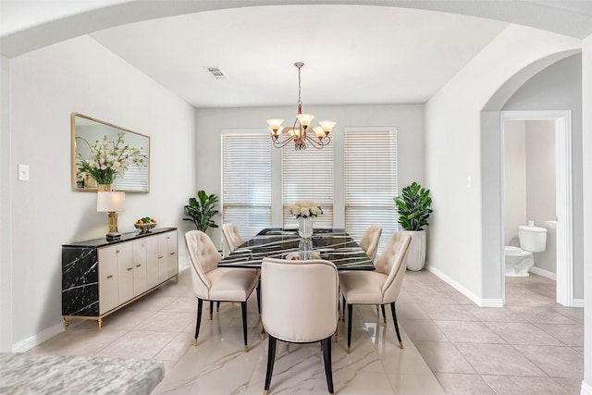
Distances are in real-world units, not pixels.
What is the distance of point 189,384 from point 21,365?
164cm

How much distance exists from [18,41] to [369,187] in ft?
16.0

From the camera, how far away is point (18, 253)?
239 cm

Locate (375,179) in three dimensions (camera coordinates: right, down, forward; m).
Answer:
(1.48, -0.33, 5.48)

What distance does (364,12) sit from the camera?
2600 millimetres

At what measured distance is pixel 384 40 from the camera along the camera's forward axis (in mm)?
3086

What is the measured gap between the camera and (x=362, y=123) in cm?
543

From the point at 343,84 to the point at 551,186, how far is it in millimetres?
3639

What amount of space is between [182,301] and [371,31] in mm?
3661

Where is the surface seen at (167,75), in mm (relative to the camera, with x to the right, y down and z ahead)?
(-1770, -1687, 4062)

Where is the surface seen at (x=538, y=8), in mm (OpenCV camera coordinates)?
(1334, -1037, 1615)

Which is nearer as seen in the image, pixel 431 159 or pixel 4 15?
pixel 4 15

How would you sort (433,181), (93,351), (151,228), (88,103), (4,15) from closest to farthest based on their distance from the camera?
(4,15), (93,351), (88,103), (151,228), (433,181)

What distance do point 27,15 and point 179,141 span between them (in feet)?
11.2

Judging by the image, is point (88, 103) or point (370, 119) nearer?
point (88, 103)

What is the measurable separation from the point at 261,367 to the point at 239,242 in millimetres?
1726

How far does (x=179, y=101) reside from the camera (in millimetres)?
5035

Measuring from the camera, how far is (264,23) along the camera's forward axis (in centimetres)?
277

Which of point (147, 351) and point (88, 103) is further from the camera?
point (88, 103)

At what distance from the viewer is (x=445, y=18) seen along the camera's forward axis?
8.82ft

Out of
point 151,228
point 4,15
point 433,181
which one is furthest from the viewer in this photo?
point 433,181

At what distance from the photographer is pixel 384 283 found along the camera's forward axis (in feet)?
8.30

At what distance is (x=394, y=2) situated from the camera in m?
1.66
